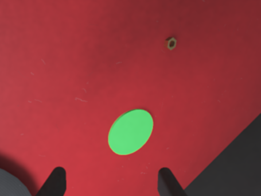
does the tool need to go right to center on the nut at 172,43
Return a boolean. true
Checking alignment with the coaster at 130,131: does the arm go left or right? right
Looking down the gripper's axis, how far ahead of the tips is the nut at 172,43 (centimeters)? 16.2 cm
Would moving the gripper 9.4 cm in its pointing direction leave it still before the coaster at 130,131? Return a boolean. true
